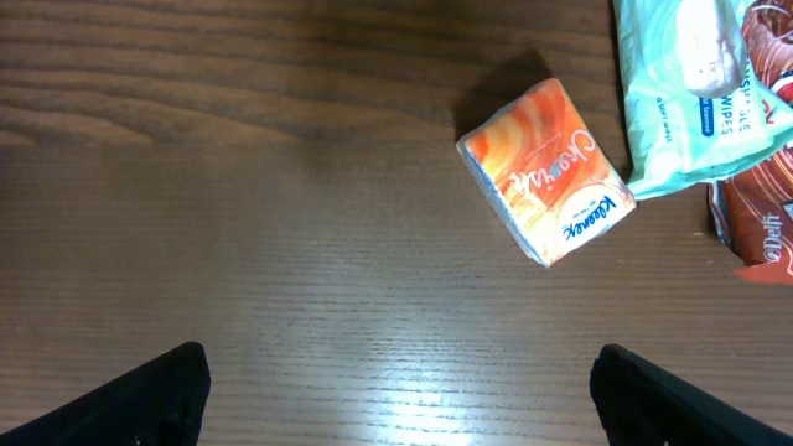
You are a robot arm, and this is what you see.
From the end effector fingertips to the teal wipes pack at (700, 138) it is 6.9 in.
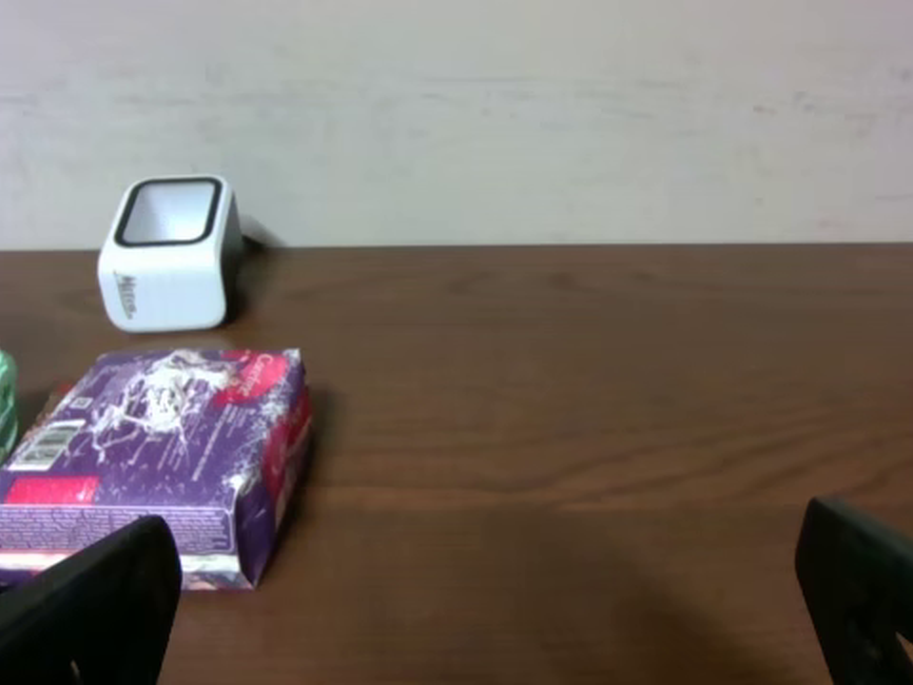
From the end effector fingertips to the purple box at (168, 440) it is 9.0 in.
